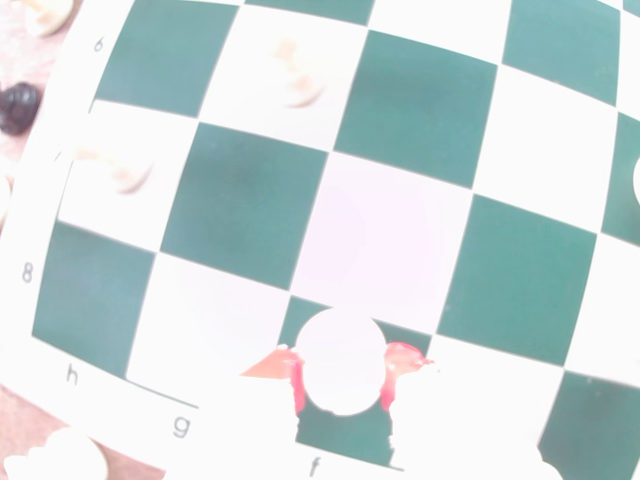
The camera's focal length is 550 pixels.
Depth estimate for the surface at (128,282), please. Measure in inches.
5.6 in
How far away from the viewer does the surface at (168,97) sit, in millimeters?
144 mm
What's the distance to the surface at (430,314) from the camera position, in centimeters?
13.4 cm
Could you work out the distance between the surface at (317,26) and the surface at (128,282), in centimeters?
8.7 cm
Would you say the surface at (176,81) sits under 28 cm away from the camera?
yes
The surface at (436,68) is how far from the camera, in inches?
5.4 in
